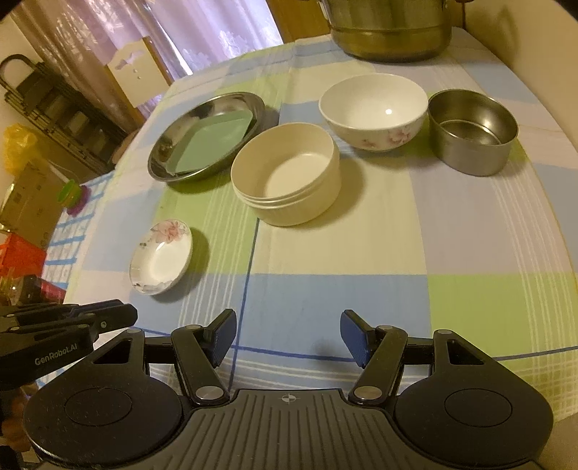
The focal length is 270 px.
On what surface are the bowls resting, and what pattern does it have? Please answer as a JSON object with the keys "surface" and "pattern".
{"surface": "table", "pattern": "checked"}
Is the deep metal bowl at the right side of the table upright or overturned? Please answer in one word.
Upright
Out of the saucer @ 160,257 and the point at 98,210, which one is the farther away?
the point at 98,210
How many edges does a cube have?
A cube has twelve edges.
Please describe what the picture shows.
The picture shows several bowls and dishes spread across a table with a checked covering, with black gripper parts visible along the lower edge.
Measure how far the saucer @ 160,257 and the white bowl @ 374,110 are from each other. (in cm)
33.2 cm
